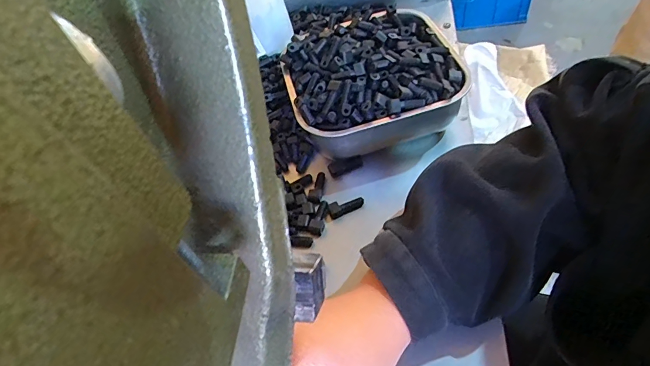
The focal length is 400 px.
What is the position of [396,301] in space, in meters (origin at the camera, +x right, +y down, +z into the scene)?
(0.047, 0.078, 0.268)

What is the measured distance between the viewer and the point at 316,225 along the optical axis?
38.3 centimetres

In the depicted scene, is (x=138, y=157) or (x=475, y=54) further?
(x=475, y=54)

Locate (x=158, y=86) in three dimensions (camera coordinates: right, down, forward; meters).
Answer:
(-0.049, -0.029, 0.117)

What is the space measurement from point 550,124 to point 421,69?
0.14m

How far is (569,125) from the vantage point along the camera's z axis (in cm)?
29.2

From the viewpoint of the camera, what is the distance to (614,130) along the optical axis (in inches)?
10.50

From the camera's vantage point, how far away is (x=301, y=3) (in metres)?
0.61

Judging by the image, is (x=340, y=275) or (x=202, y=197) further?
(x=340, y=275)

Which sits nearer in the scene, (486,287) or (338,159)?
(486,287)

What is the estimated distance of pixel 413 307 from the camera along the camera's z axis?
266mm

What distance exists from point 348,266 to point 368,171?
0.11 m

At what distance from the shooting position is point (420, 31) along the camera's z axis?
45.2 centimetres

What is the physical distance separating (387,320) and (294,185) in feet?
0.62

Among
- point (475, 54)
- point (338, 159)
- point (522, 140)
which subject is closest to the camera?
point (522, 140)

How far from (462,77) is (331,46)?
13.7 centimetres

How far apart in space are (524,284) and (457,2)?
1.73m

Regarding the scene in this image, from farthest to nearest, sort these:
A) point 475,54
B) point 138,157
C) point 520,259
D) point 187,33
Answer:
point 475,54
point 520,259
point 187,33
point 138,157

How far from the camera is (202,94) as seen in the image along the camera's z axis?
118mm

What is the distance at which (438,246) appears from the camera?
0.929 ft

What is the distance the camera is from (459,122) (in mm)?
446

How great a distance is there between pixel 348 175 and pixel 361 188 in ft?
0.07

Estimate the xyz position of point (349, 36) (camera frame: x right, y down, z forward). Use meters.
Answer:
(0.026, -0.161, 0.438)
